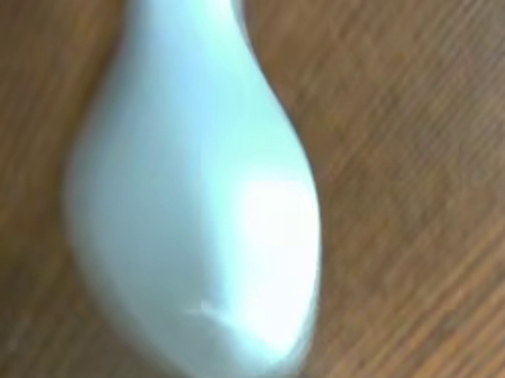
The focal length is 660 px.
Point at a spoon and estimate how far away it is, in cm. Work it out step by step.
Location: (194, 218)
Edges: (73, 158), (304, 158)
Size in pixels = 304 − 73 = 231 px
Physical size ≈ 3.3 cm
Depth = focal length × physical size / size in pixels = 660 × 3.3 / 231 = 9.4 cm
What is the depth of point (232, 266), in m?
0.096
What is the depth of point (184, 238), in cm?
9.5
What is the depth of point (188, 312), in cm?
10.1
